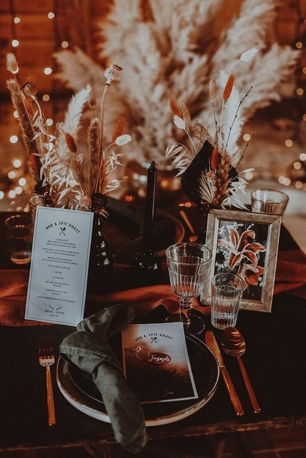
> Tell me: the black taper candle at (148, 254) or the ceramic dinner plate at (152, 411), which is nearer the camera? Answer in JSON.
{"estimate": "ceramic dinner plate"}
> Depth to the dried floral arrangement at (212, 149), please. Answer in m. Roughly is fine. Answer in JSON.
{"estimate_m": 1.4}
> If I'm looking through this camera, how far away is the framed photo of lily? Answer in m. Roughly is fine. Answer in JSON.
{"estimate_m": 1.4}
> Is the gap between the camera and the dried pampas grass arrangement at (63, 146) smaller than 2.6 metres? Answer in JSON.
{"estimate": true}
> Point (221, 229) is how far from the camera? Answer in m. Roughly is fine. Answer in JSON.
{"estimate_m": 1.4}
> How far is point (217, 264) from me, looking through this camera? Answer in m. Roughly is fine. Answer in JSON.
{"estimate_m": 1.4}
